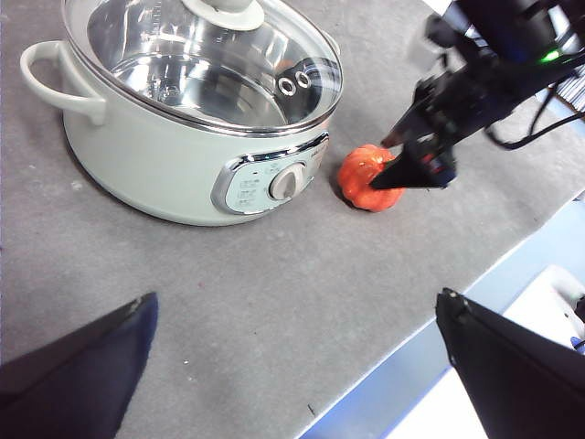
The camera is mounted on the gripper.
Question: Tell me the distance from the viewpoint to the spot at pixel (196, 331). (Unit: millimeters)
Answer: 349

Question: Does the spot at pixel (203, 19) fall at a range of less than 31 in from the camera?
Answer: Yes

